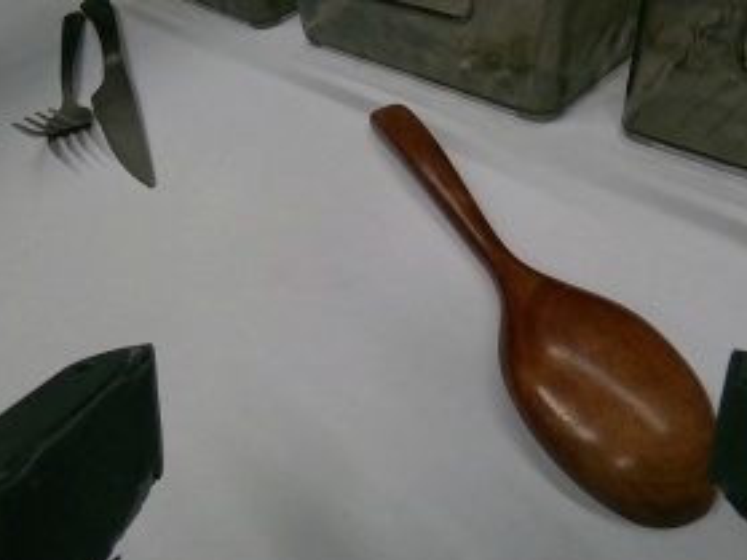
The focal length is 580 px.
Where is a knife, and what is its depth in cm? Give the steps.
Position in the image: (113, 100)
Edges: (91, 100), (133, 89)
Size in the image = sqrt((133 - 91)**2 + (100 - 89)**2) = 43 px
Actual size ~ 2.2 cm
Depth = focal length * actual size / size in the image = 580 * 2.2 / 43 = 29.7 cm
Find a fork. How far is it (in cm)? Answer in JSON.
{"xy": [68, 119], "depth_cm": 27.8}
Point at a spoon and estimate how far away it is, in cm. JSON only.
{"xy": [601, 381], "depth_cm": 13.1}
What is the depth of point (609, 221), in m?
0.181
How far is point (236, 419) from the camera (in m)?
0.156
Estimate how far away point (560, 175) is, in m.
0.198
